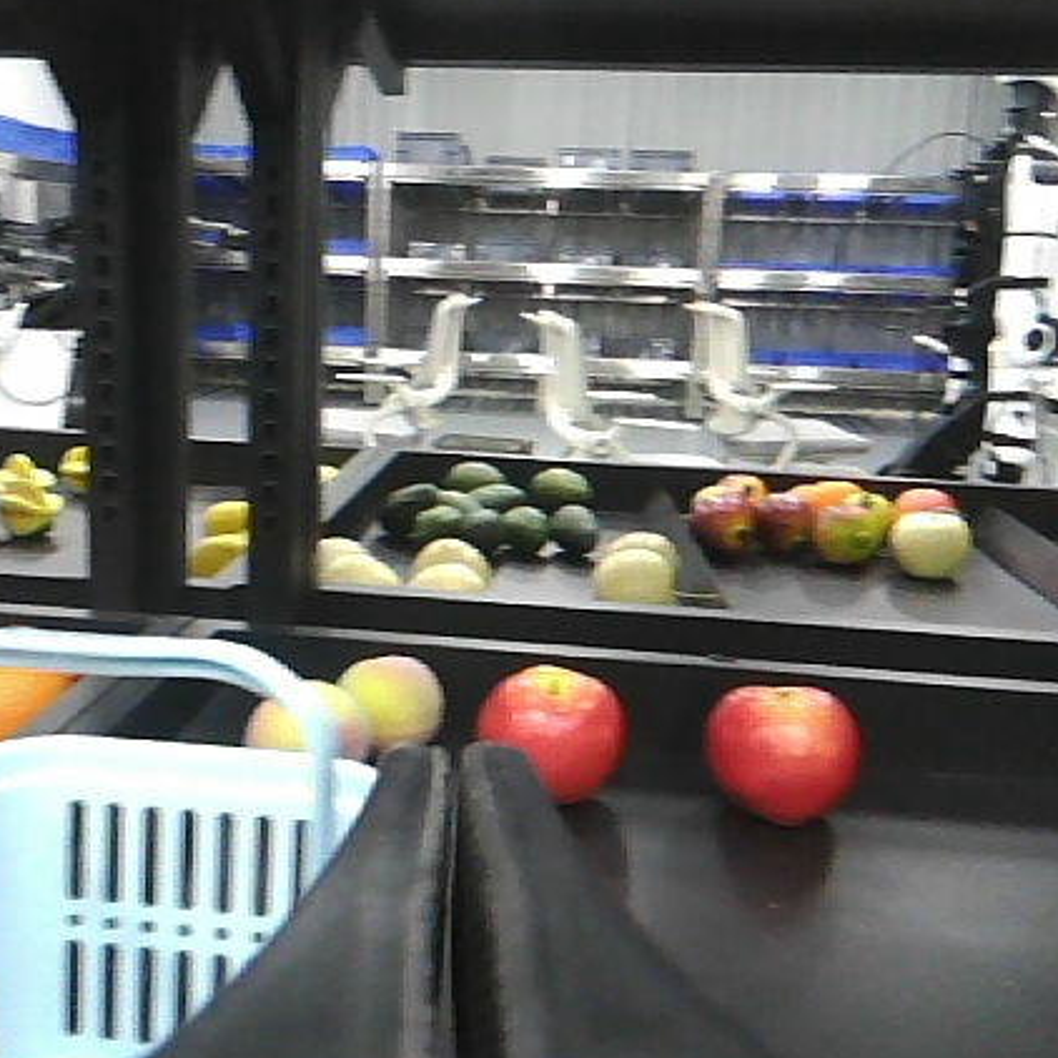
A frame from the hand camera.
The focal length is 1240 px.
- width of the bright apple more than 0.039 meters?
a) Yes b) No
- a) Yes
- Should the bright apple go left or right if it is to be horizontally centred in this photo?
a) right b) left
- b) left
